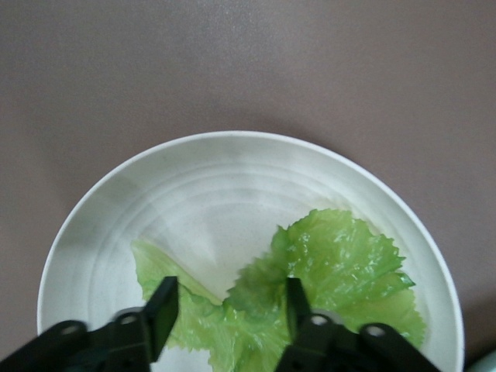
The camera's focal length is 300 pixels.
If the lettuce at (325, 267) slid a bit rightward in the camera's view, would the room between it and the gripper become larger or smaller? Format: JSON Answer: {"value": "larger"}
To tow the lettuce at (325, 267) closer to the centre of the photo, which side of it should the rope be tied to, right or left? Format: JSON Answer: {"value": "left"}
